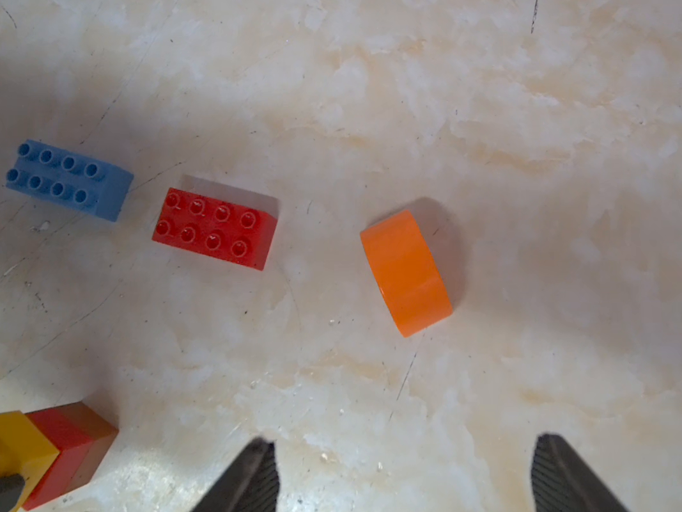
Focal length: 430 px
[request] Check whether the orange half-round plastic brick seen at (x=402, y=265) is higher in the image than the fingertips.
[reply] Yes.
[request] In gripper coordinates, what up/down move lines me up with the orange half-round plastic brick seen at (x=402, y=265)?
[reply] Move the gripper 3.1 cm down.
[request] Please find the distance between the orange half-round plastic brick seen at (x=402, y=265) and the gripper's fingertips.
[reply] It measures 13.8 cm.
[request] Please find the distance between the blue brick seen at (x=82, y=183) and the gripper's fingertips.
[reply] It measures 27.4 cm.
